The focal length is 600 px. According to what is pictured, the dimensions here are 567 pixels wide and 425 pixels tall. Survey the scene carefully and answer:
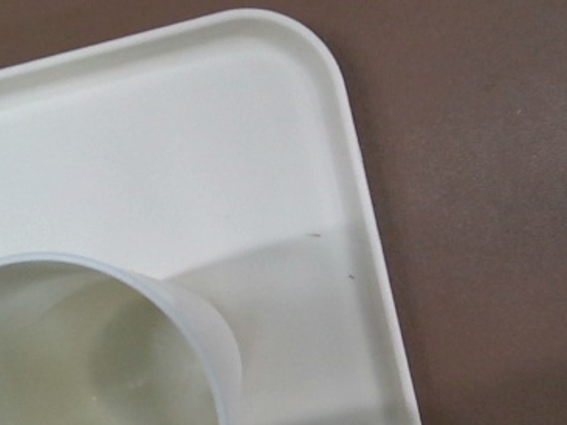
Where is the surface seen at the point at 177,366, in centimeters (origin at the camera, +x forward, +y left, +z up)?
(20.0, 3.6, -5.2)

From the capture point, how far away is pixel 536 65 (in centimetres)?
20.3

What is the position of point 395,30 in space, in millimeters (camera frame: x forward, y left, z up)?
(208, -39, 62)

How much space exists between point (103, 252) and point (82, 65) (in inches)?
2.53

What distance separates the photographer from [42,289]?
17.0cm

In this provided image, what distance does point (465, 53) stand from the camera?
0.674 ft

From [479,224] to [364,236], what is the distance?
0.129 ft

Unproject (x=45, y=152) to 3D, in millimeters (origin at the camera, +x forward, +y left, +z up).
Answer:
(212, 84, 21)

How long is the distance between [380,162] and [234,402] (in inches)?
3.66

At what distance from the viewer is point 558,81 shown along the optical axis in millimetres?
202

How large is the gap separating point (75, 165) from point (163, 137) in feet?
0.108

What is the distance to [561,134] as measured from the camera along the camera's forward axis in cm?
20.1

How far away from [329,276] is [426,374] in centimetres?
4.6

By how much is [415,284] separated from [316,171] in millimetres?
51

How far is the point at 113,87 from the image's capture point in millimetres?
211

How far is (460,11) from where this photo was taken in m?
0.207

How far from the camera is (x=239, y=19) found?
7.91 inches

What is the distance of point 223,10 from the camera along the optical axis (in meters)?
0.213
